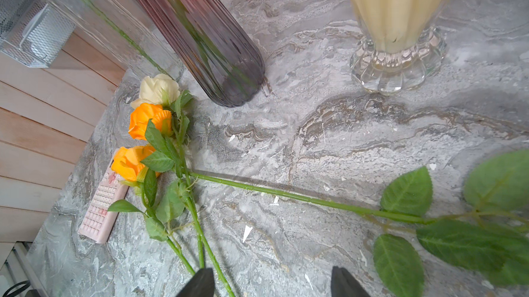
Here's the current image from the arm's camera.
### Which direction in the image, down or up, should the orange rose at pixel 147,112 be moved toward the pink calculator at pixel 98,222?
down

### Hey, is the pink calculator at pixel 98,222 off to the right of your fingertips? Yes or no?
no

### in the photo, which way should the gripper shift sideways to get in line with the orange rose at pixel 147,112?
left

